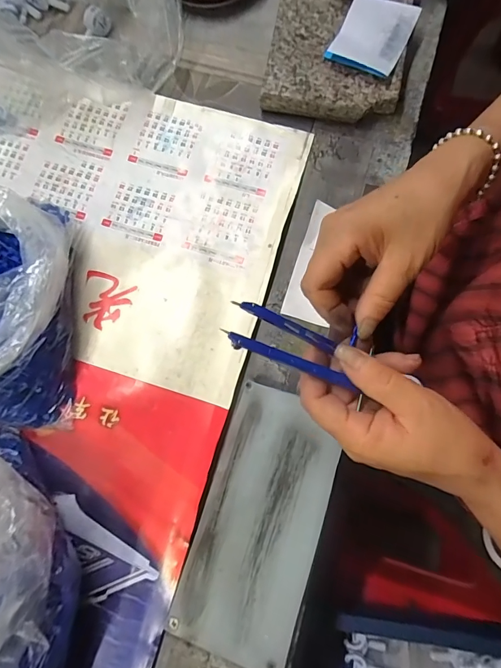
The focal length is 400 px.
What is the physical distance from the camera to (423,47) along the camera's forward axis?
0.37 m

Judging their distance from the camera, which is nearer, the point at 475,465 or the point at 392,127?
the point at 475,465

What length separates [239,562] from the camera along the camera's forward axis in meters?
0.33

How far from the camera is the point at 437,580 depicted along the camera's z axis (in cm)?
54.4

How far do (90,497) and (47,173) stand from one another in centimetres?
30.6

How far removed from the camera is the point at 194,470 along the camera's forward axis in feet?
1.14

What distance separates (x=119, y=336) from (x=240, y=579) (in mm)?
219

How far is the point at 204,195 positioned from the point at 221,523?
0.29 metres

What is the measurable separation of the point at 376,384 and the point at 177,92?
35.0cm

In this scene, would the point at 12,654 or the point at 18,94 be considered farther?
the point at 18,94

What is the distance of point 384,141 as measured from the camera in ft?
1.20

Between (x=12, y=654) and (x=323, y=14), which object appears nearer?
(x=12, y=654)

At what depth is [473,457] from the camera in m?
0.23

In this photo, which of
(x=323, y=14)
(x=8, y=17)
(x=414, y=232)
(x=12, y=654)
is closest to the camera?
(x=414, y=232)

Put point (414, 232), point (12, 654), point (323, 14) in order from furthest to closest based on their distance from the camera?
point (323, 14)
point (12, 654)
point (414, 232)

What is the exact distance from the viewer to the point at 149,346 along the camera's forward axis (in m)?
0.36

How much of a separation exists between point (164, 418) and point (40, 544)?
0.386ft

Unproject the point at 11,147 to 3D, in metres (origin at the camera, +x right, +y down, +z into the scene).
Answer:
(-0.245, -0.193, 0.390)

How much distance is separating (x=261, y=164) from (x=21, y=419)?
310mm

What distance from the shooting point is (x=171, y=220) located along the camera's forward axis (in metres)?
0.37

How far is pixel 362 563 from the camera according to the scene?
1.767 feet

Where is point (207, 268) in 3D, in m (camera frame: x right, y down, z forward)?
(-0.040, -0.063, 0.364)

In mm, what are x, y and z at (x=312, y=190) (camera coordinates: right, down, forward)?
(60, -141, 369)
